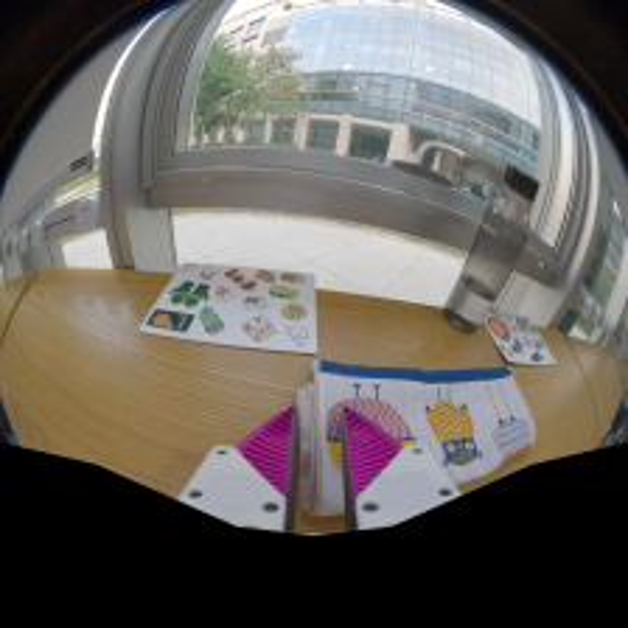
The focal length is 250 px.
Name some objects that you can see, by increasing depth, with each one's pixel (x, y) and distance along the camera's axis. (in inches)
- folded white printed cloth: [472, 421], 7.5 in
- clear plastic bottle: [503, 234], 8.6 in
- white sticker sheet: [214, 304], 11.2 in

